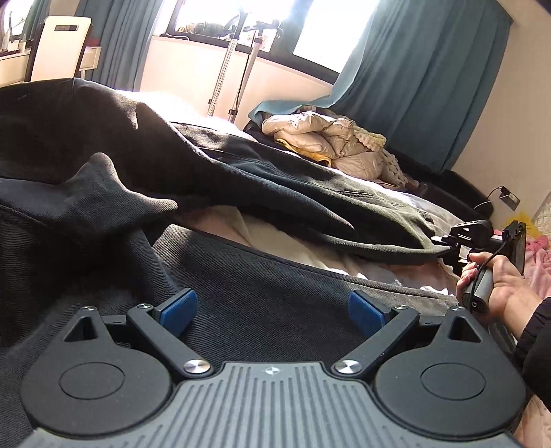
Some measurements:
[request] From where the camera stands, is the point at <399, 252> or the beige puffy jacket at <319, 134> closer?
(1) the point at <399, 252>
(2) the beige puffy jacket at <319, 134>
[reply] (1)
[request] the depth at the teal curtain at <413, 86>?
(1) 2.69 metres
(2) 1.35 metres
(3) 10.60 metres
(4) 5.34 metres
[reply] (2)
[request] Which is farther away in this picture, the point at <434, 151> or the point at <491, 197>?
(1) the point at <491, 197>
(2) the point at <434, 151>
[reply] (2)
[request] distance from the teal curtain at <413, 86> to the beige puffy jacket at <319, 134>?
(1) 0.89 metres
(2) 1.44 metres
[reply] (1)
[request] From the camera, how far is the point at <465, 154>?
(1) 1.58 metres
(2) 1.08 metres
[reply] (1)
